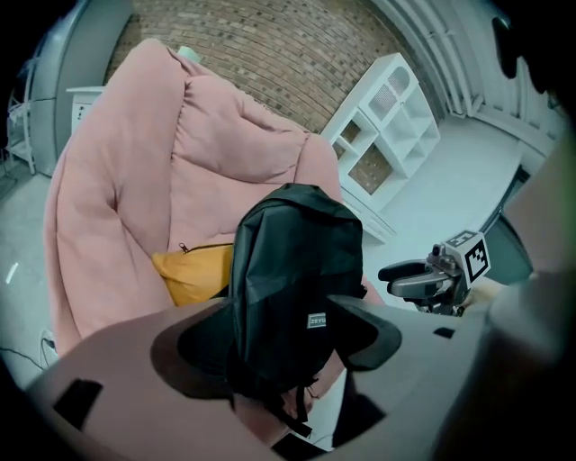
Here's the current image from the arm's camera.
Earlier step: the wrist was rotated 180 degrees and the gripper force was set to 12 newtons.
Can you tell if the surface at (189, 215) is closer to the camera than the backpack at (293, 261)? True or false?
false

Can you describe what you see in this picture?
A black backpack and a yellow zippered pouch sit on a pink padded chair, with a brick wall, a white shelf unit and another gripper with a patterned marker in the background.

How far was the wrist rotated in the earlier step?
180 degrees

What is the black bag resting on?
A pink padded chair

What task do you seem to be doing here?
Handling bags on a chair

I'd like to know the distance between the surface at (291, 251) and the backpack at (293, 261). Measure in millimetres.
16

